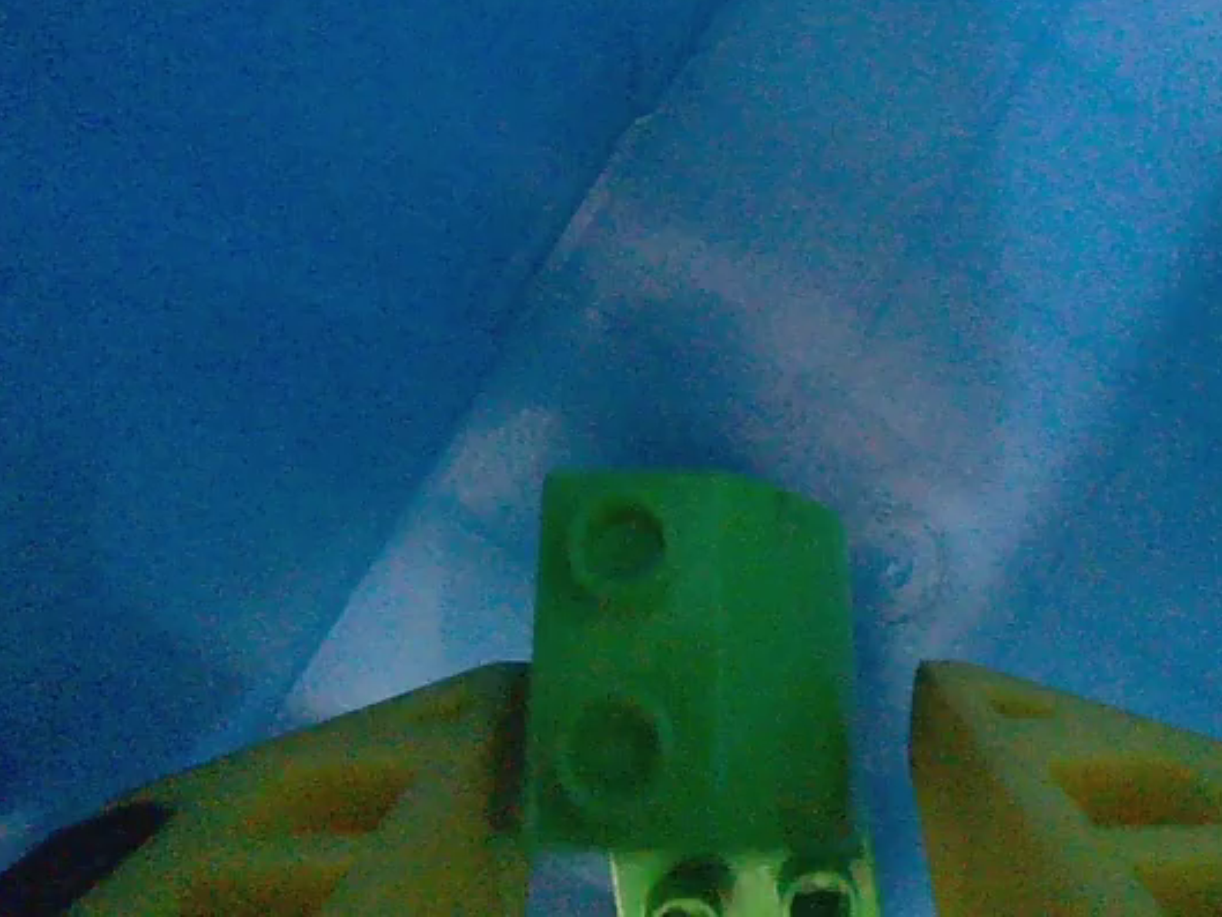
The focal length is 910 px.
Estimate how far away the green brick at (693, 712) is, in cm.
6.9
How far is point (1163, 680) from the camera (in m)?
0.131
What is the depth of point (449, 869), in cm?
6.4
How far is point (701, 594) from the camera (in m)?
0.075
